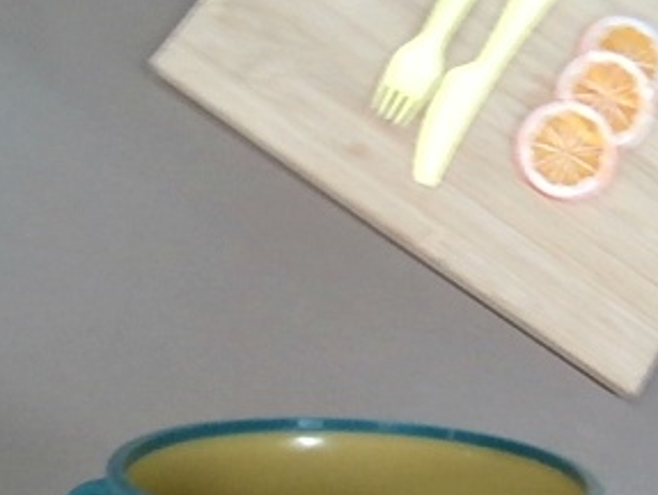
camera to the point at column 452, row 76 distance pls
513 mm.
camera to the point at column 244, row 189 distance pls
507 mm.
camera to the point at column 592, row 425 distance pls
492 mm.
